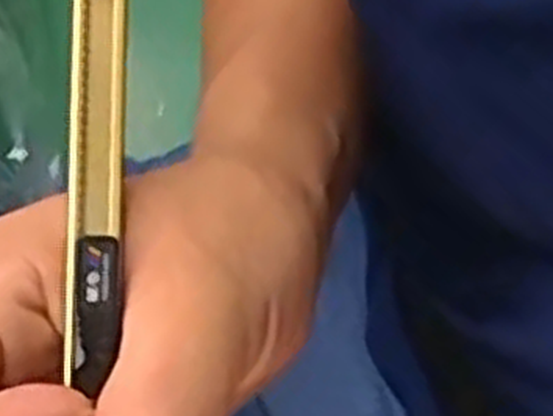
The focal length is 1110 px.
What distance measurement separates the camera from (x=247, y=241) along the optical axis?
8.95 inches

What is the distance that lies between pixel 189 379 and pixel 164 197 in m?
0.044

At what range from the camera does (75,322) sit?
0.215 metres

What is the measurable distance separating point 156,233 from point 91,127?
0.026m

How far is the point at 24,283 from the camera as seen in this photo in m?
0.216

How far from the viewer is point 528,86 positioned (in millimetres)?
260

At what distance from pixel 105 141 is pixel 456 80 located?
0.102m

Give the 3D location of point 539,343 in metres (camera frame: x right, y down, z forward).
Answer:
(0.071, 0.037, 0.308)

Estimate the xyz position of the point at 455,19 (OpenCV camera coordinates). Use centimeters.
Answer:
(4.2, -4.5, 26.9)

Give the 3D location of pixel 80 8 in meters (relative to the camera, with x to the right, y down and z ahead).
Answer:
(-0.040, -0.041, 0.227)

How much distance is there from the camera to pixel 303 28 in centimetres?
32.1

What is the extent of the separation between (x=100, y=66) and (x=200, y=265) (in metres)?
0.046

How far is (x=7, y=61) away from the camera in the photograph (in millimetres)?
450

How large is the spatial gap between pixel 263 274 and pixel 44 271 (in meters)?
0.044

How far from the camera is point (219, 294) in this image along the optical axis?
214 millimetres

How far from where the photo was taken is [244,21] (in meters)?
0.332

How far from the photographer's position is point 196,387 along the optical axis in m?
0.205

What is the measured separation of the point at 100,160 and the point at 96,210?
0.41 inches
